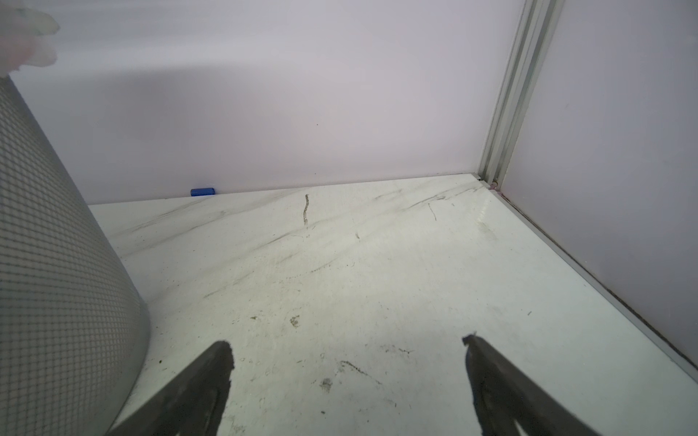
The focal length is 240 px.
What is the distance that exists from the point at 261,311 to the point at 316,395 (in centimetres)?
8.4

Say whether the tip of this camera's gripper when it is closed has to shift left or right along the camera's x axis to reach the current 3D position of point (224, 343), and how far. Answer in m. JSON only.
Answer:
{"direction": "left", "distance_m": 0.044}

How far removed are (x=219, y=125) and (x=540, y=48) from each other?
18.22 inches

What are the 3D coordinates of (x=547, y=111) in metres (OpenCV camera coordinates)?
(0.279, -0.128, 0.338)

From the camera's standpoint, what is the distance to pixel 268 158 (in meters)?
0.404

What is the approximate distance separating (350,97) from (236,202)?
22.5 centimetres

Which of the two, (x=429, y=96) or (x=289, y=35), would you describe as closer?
(x=289, y=35)

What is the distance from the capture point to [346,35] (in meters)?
0.325

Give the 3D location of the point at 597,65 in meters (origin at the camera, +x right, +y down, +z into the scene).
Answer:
(0.283, -0.153, 0.274)

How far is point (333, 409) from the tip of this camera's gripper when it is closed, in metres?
0.102

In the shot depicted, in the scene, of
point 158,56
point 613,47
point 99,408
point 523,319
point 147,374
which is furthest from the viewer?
point 158,56

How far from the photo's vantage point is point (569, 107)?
30.8 centimetres

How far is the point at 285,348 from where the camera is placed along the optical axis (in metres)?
0.197

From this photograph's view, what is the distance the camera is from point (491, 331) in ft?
0.664

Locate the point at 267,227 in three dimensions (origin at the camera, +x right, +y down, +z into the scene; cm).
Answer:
(-10.0, 2.0, 31.7)

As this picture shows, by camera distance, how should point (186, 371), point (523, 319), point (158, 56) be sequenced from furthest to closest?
point (158, 56), point (523, 319), point (186, 371)

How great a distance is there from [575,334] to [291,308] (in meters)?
0.237

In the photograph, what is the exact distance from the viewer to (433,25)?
0.329m

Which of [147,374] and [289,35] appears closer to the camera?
[147,374]

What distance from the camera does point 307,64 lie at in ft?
1.111

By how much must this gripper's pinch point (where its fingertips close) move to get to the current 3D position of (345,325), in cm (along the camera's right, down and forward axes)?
(0.2, 4.1, 11.6)

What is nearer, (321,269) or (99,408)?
(99,408)

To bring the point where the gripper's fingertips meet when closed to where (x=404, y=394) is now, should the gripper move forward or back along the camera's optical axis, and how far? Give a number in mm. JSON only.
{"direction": "forward", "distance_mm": 76}

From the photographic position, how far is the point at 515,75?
359 mm

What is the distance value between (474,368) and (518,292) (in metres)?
0.187

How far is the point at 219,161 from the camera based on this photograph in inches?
15.66

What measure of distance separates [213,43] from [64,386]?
1.131ft
